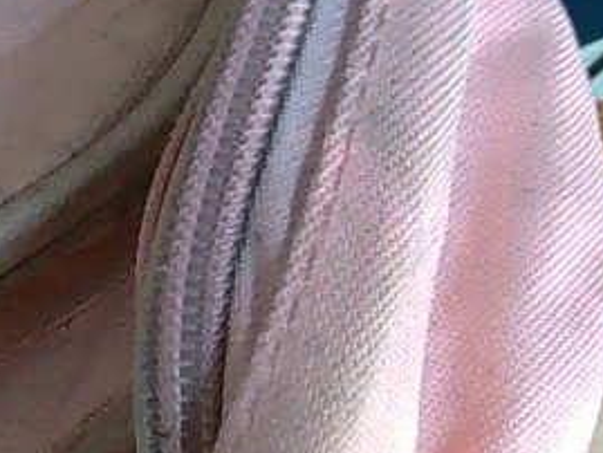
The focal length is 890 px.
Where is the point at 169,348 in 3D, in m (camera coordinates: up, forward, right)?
(-0.011, 0.078, -0.012)

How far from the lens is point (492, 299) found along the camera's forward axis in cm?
10.4

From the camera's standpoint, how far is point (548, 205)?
11.1 centimetres

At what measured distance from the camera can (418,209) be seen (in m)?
0.086

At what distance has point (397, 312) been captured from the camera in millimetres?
83

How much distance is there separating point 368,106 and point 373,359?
0.024 meters

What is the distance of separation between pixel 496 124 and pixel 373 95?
0.103ft

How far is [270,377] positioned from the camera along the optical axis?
0.077 metres

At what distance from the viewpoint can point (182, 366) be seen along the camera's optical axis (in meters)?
0.078

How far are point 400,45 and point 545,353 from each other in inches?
1.52

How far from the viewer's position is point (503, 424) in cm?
9.8

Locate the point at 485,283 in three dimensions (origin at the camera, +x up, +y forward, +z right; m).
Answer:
(-0.007, 0.105, 0.021)

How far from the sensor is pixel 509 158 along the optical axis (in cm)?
11.2

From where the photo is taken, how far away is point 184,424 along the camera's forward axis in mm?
77

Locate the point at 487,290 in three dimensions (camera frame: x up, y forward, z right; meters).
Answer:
(-0.008, 0.105, 0.021)

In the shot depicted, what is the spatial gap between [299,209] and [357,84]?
1.4 centimetres
